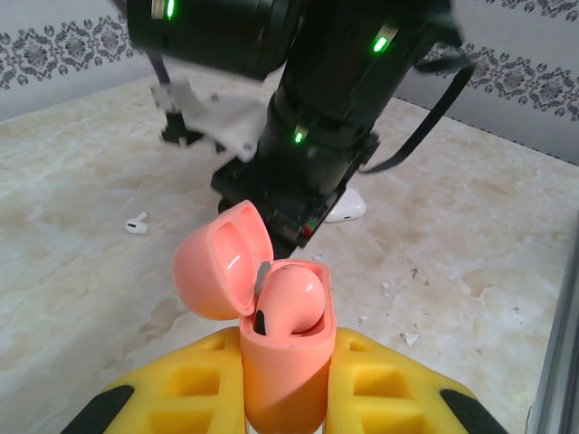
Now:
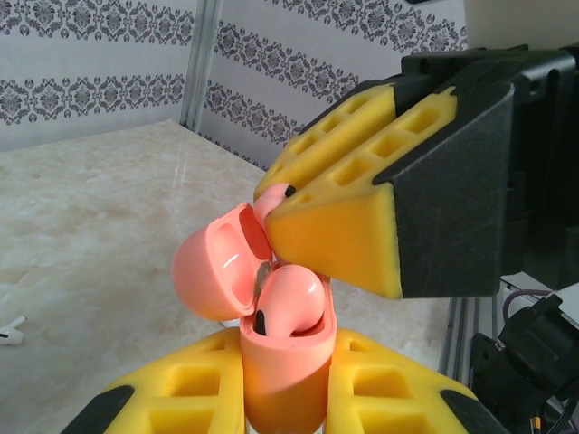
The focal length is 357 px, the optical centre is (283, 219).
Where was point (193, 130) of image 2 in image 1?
hidden
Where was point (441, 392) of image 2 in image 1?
on the gripper
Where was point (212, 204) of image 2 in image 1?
hidden
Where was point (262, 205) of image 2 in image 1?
moved
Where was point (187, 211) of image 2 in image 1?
hidden
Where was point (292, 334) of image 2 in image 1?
moved
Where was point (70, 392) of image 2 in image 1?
hidden
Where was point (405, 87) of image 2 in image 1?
moved
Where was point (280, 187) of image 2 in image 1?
moved
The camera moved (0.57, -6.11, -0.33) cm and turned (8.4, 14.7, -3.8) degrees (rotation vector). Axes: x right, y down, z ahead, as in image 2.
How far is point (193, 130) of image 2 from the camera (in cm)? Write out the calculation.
Same point in image 1: hidden, so can't triangulate
Estimated depth ≈ 90.7 cm
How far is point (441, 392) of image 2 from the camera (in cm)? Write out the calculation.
Same point in image 1: it moves with the camera, so can't triangulate
Estimated depth ≈ 6.1 cm
